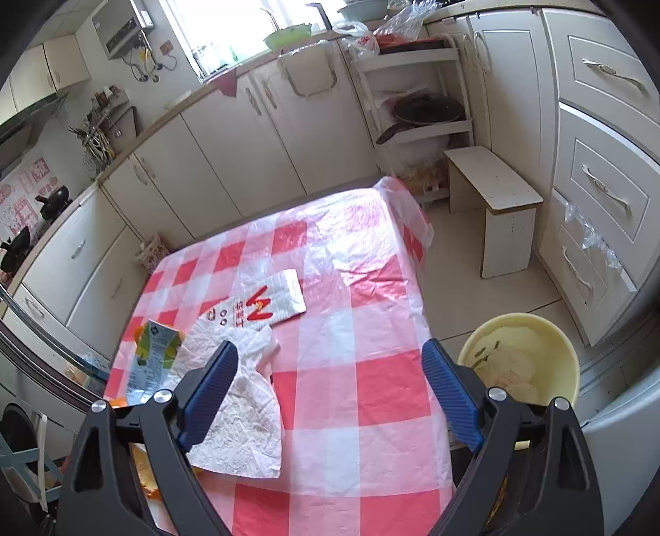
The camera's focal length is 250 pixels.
Tell me how far into the scene the yellow bin near (519, 363) sits, measured from the camera. (in centimetres)
about 35.3 centimetres
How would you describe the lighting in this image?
Bright, with daylight from a window
Okay, how far behind the napkin near (243, 411) does the printed wrapper near (267, 304) sit, in centimetres?
about 9.0 centimetres
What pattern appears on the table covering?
The table covering has a red and white checked pattern.
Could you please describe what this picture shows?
The picture shows a kitchen with white cabinets and a cloth-covered table holding a crumpled white paper, a packet and a small carton, with dark gripper jaws visible in the foreground.
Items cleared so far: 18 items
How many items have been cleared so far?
So far, 18 items have been cleared.
